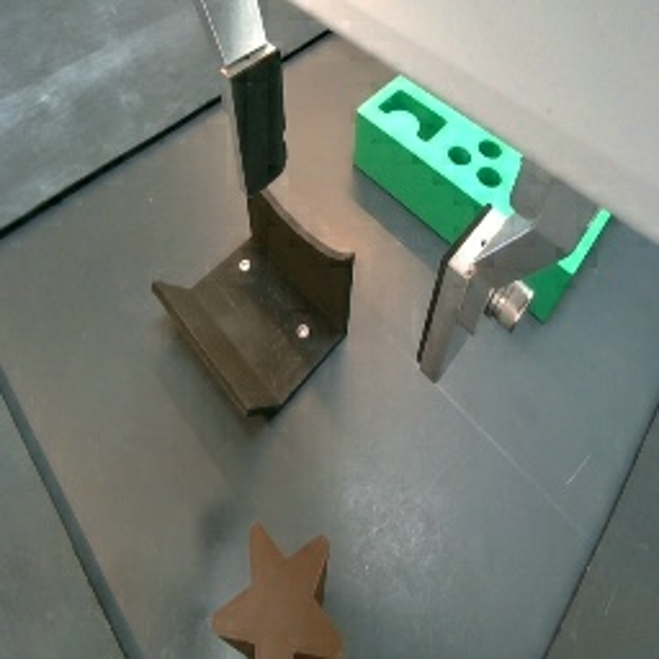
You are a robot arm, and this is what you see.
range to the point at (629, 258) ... 38.7 centimeters.
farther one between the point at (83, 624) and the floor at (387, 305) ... The floor at (387, 305).
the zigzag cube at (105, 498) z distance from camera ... Not in the image.
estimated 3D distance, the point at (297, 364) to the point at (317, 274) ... 5.7 centimeters.
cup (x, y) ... No cup in view.
